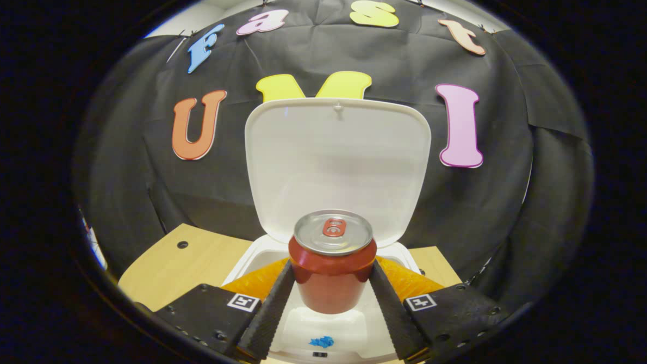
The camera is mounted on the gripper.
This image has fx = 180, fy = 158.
How far into the scene is the raised lid at pixel (337, 161), counting from the camera, in centimetres? Tell me briefly.
Answer:
Roughly 17.3 cm from the viewpoint.
What's farther from the viewpoint: the red pop can at pixel (331, 264) or pixel (268, 115)? Tell me briefly.
Answer:
It's pixel (268, 115).
At what distance from the camera does pixel (426, 238) appear, in centimetres? Tell me briefly.
Answer:
Maybe 53.0 cm.
Say which is more distant from the camera: pixel (422, 137) or the open bin at pixel (255, 264). Tell me briefly.
Answer:
I think the open bin at pixel (255, 264).
Checking: how far is pixel (377, 147) from my camera right now, in centimetres? Tell me briefly.
Answer:
16.3 cm.
